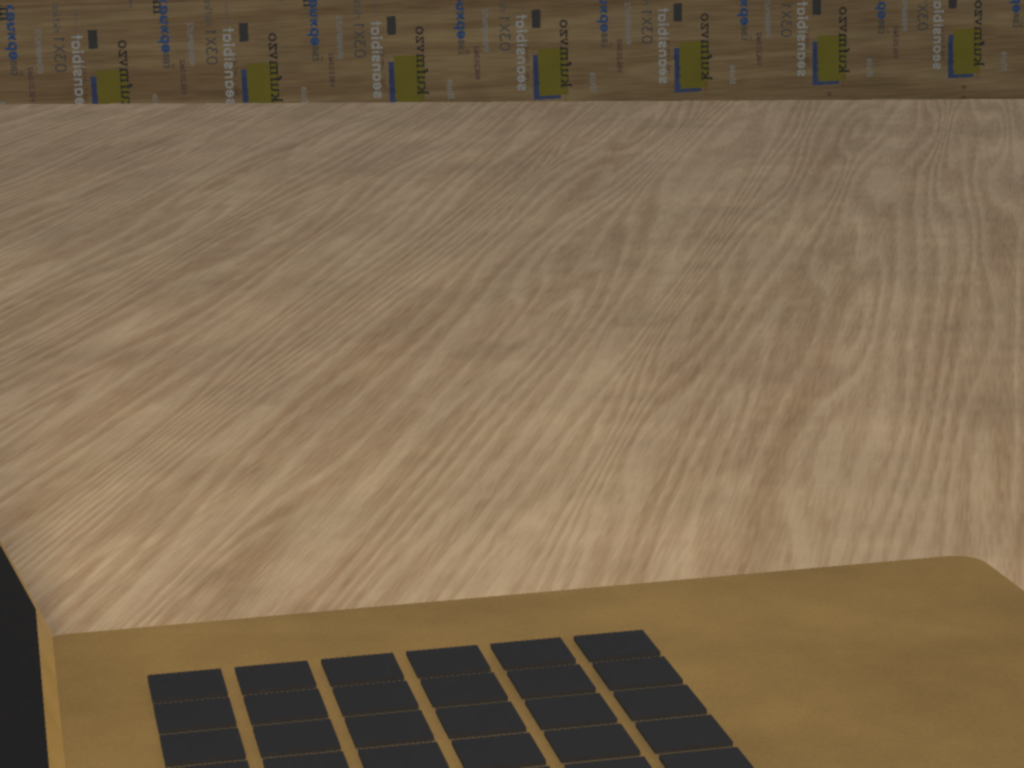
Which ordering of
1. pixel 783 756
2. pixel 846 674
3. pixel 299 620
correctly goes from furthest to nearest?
pixel 299 620 → pixel 846 674 → pixel 783 756

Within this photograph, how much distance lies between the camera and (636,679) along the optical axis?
558mm

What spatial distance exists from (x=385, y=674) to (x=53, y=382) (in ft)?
1.240

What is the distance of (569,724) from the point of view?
533mm

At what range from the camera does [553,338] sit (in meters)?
0.962

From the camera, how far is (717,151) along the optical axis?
1426 mm

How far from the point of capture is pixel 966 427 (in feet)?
2.675

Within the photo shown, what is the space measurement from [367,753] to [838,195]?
787 millimetres

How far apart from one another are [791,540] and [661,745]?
189 millimetres

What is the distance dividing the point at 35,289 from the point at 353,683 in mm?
558

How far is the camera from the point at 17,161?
146.5 centimetres

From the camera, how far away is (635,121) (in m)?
1.559

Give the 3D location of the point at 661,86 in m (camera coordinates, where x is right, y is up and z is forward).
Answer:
(0.196, 0.391, 3.440)

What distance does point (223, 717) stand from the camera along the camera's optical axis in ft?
1.779

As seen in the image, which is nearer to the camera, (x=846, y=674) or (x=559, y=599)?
(x=846, y=674)

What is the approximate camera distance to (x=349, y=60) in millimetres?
3351

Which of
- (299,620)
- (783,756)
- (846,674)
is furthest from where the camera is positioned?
(299,620)

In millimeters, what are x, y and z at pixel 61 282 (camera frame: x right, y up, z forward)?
(-189, 43, 1100)

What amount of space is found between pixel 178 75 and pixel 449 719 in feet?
9.327

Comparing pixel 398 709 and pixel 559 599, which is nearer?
pixel 398 709

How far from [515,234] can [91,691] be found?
64.2 cm

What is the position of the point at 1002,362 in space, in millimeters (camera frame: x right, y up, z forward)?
(169, 7, 903)

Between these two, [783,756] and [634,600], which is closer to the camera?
[783,756]
